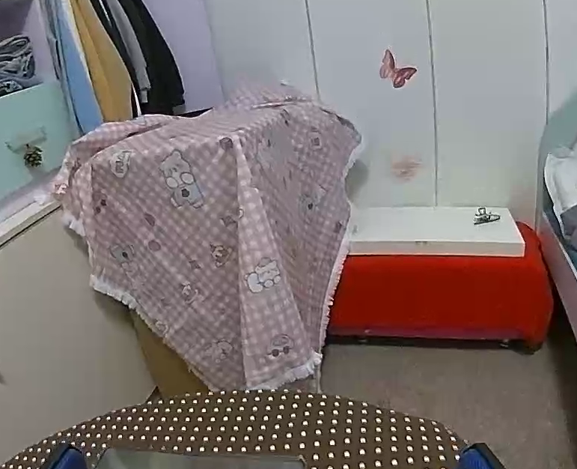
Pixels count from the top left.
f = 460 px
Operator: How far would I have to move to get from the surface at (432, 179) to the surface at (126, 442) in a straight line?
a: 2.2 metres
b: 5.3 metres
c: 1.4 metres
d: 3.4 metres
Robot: c: 1.4 metres
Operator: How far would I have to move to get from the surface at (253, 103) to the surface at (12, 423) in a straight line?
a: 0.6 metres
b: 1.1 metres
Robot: b: 1.1 metres
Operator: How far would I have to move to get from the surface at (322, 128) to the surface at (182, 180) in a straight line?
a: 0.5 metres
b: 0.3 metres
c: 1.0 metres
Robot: a: 0.5 metres
